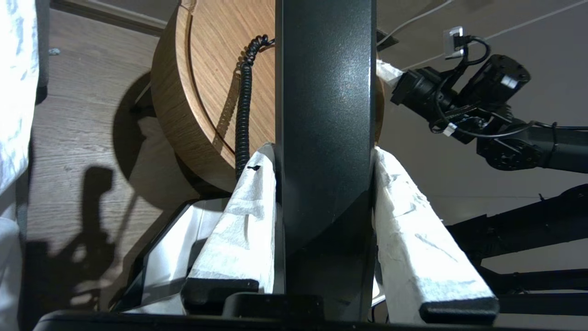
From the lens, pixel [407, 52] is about 109.2 cm away.
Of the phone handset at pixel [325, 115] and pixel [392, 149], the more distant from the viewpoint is pixel [392, 149].
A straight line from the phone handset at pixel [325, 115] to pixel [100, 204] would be 90.4 cm long.
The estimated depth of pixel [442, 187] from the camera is 99.6 cm.
